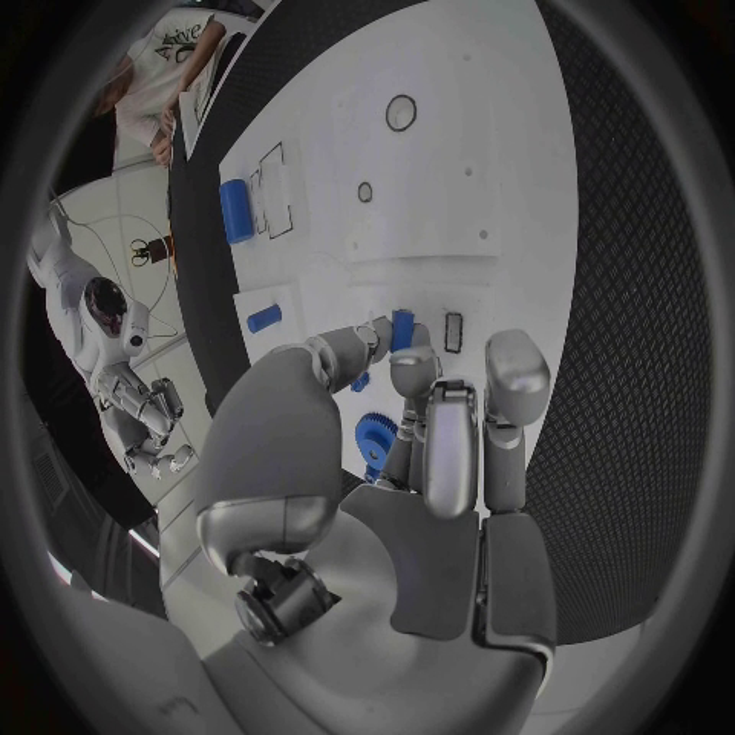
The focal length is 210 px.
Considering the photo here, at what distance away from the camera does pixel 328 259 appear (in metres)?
0.167

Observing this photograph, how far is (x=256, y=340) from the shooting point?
0.849 ft

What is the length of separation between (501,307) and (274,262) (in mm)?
220

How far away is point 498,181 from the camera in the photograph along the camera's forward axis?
0.268 feet

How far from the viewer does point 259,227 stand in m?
0.184

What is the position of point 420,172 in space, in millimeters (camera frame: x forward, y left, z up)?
(101, -31, 96)

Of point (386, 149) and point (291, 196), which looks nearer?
point (386, 149)

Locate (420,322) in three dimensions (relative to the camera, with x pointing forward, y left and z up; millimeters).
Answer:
(138, -35, 26)

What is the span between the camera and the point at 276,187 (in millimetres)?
148

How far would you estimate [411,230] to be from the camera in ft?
0.387

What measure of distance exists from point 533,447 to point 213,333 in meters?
0.601

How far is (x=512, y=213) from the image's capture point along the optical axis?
0.289 feet

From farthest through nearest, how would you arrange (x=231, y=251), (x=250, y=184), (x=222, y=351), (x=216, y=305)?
(x=222, y=351)
(x=216, y=305)
(x=231, y=251)
(x=250, y=184)

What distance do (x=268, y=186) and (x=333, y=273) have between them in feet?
0.319

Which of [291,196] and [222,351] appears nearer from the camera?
[291,196]

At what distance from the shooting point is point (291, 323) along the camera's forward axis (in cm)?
20.6

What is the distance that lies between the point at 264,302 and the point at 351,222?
0.140 meters

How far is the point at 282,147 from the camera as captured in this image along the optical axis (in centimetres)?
12.7

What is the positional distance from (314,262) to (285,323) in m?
0.067

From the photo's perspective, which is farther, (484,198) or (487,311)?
(487,311)

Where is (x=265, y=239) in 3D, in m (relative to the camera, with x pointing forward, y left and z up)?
(0.202, 0.119, 0.120)

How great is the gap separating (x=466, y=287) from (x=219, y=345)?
518 millimetres

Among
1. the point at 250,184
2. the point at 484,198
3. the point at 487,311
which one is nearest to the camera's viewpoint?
the point at 484,198
